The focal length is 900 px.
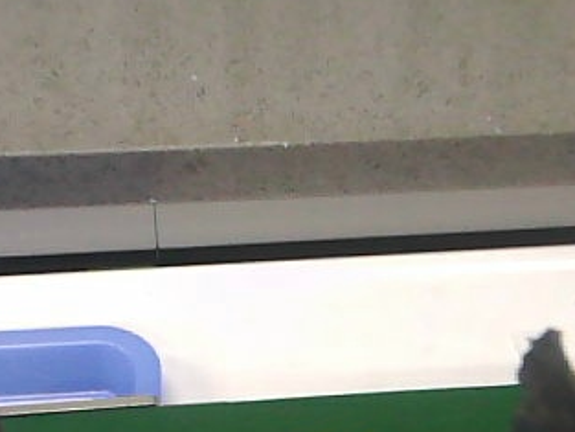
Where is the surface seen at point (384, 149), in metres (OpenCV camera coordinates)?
(0.059, -0.040, 0.545)

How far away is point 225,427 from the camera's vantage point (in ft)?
1.31

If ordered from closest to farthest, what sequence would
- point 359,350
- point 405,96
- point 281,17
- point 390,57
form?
point 359,350
point 405,96
point 390,57
point 281,17

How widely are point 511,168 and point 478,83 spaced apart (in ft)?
0.22

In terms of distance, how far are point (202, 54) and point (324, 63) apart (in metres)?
0.08

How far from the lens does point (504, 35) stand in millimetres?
648

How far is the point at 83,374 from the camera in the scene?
0.49 m

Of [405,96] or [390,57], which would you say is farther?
[390,57]

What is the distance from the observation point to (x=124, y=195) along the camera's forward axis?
546mm

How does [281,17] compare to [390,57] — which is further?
[281,17]

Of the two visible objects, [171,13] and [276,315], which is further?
[171,13]

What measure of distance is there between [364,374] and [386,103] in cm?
17.1

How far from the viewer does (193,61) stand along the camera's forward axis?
24.05 inches

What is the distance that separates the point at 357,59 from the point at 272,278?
162 mm

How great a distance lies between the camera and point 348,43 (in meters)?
0.64

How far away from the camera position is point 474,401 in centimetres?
41.4

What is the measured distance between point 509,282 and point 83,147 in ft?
0.93

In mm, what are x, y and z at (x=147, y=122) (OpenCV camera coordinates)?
(-85, -57, 549)

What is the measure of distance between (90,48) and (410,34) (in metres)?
0.23

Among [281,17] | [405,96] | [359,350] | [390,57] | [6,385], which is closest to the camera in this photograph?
[6,385]

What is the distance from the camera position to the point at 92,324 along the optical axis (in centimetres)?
54.4

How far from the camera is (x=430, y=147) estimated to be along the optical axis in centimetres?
54.8

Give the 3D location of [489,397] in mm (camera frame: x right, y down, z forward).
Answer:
(92, 83, 416)
